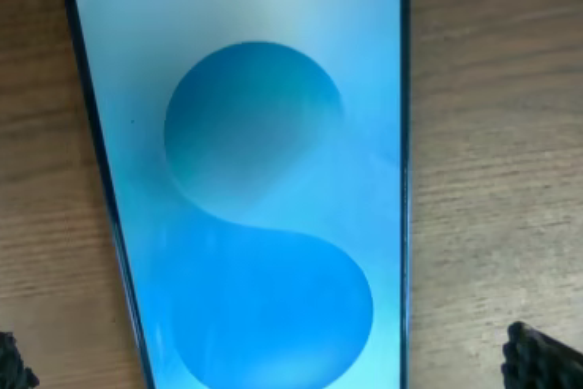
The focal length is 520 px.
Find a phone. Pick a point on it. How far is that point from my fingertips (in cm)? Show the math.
Where the fingertips would meet: at (262, 360), depth ≈ 9.5 cm
Phone: at (237, 3), depth ≈ 11.1 cm
Ahead = object depth − fingertip depth = 11.1 − 9.5 = 1.6 cm
Right of the fingertips ≈ -0.6 cm
Down from the fingertips ≈ -7.2 cm
Distance = √(ahead² + right² + down²) = √(1.6² + (-0.6)² + (-7.2)²) = 7.4 cm
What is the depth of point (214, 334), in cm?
13.8
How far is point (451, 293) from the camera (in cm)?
15.5
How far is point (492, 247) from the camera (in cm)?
15.2
